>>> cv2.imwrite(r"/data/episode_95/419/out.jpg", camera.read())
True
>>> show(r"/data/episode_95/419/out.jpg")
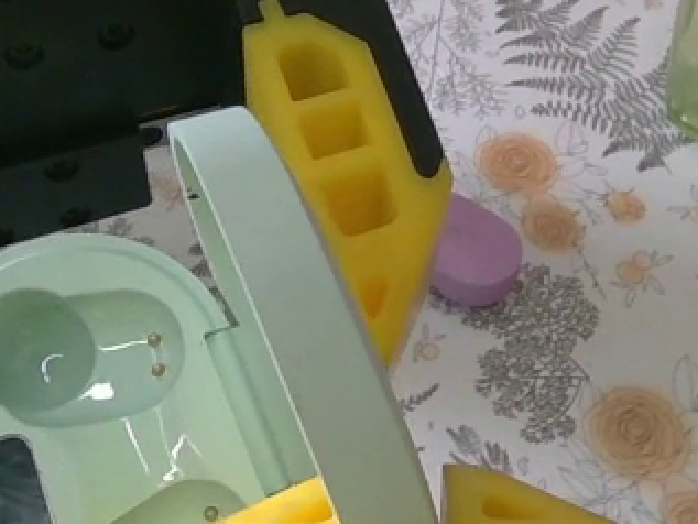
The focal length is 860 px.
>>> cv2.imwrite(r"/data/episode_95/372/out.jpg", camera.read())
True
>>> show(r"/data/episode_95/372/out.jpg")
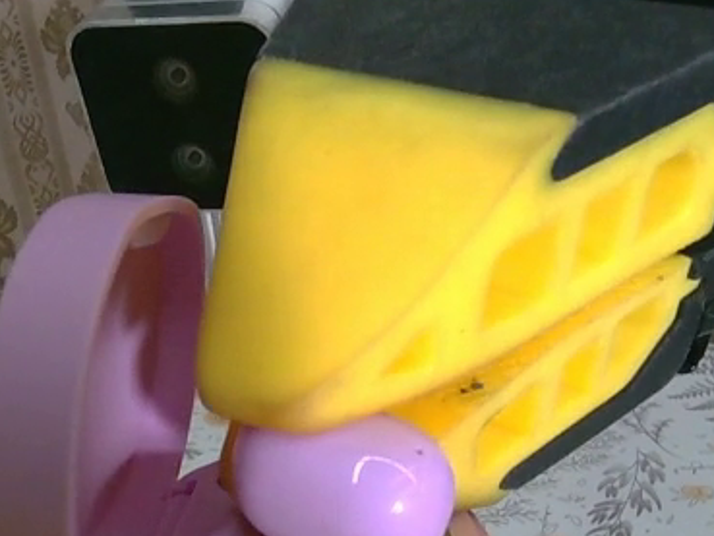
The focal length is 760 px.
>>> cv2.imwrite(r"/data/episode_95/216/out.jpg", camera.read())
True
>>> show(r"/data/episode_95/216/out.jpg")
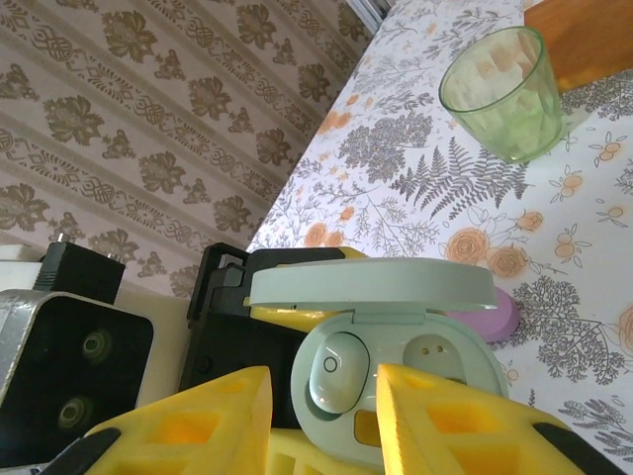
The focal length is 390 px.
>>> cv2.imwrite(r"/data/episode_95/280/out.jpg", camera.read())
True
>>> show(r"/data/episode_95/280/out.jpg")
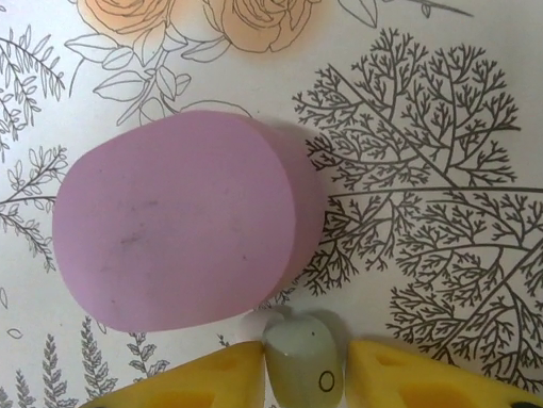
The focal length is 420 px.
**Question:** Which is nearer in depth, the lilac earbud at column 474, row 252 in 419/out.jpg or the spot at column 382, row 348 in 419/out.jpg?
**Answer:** the spot at column 382, row 348 in 419/out.jpg

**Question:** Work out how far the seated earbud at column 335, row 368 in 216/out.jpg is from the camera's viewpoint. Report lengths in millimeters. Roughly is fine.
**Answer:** 106 mm

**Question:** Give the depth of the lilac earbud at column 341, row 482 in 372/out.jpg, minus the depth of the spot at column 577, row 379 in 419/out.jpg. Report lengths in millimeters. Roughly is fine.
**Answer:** -302 mm

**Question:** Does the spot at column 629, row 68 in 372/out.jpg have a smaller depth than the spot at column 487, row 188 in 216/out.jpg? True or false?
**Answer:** true

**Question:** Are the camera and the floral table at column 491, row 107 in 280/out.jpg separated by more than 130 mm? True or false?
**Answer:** false

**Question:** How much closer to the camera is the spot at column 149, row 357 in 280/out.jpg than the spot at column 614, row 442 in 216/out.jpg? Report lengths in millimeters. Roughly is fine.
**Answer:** 108 mm

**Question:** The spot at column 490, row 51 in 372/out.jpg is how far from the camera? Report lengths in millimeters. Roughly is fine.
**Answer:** 78 mm

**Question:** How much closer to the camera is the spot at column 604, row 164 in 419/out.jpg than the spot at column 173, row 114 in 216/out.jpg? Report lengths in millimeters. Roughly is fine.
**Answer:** 165 mm

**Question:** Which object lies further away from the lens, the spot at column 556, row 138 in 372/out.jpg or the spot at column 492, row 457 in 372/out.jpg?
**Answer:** the spot at column 492, row 457 in 372/out.jpg

